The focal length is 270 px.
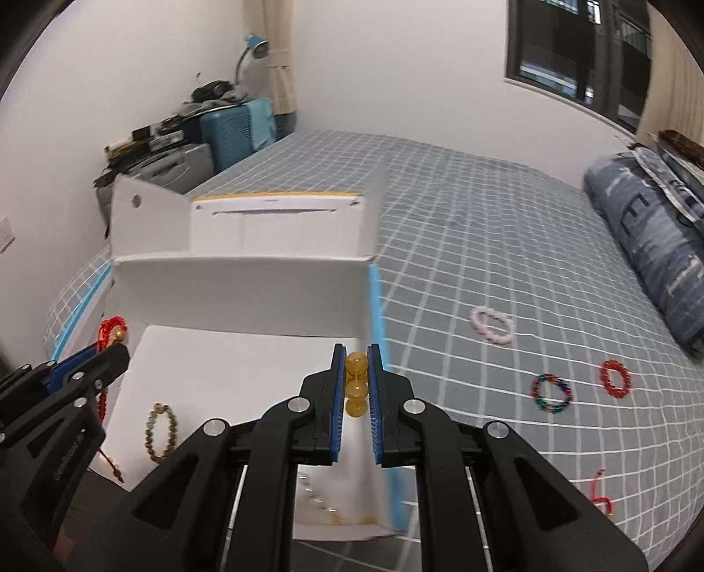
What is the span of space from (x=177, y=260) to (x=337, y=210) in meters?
0.30

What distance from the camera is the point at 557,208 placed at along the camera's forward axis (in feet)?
2.43

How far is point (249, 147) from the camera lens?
0.99 metres

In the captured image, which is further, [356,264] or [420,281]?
[420,281]

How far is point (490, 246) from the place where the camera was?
548 millimetres

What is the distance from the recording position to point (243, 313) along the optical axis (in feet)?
0.98

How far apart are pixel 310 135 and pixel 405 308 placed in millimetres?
1069

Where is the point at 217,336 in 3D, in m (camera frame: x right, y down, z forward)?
(-0.185, 0.067, 0.314)

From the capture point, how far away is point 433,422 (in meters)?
0.07

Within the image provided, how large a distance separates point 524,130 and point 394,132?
22.82 inches

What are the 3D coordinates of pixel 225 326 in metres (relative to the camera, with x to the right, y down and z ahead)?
(-0.172, 0.052, 0.313)

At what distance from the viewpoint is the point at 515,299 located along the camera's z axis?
409 millimetres

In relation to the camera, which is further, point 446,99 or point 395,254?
point 446,99

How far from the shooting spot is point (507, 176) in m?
0.87

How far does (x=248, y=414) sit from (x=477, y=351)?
285 mm

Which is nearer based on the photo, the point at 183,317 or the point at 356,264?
the point at 356,264

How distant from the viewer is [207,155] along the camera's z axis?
32.26 inches
